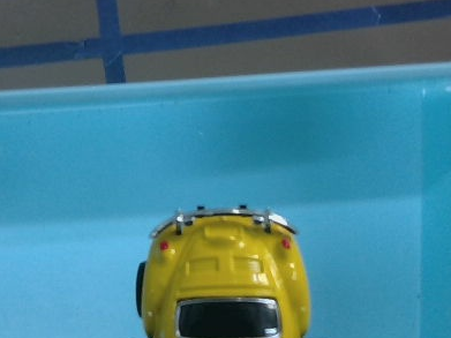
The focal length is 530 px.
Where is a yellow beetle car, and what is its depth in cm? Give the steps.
Pixel: (223, 287)
Edge pixels: (145, 331), (306, 331)
Apparent span = 306 - 145 = 161 px
Physical span ~ 4.2 cm
Distance from the camera = focal length * physical span / apparent span = 530 * 4.2 / 161 = 13.8 cm
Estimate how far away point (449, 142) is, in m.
0.262
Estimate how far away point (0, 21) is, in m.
0.266
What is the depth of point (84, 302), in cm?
29.0
